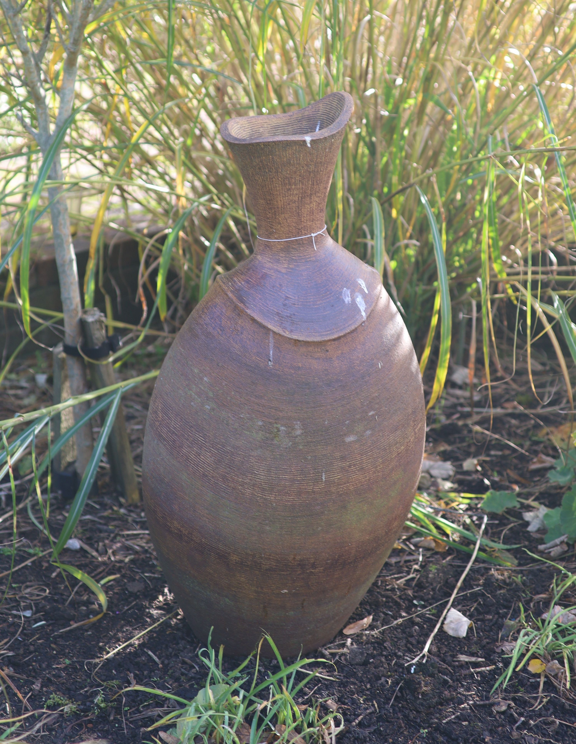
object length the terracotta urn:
0.80m.
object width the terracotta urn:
0.40m.
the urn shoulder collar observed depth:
1.40m.
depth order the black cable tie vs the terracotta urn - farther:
The black cable tie.
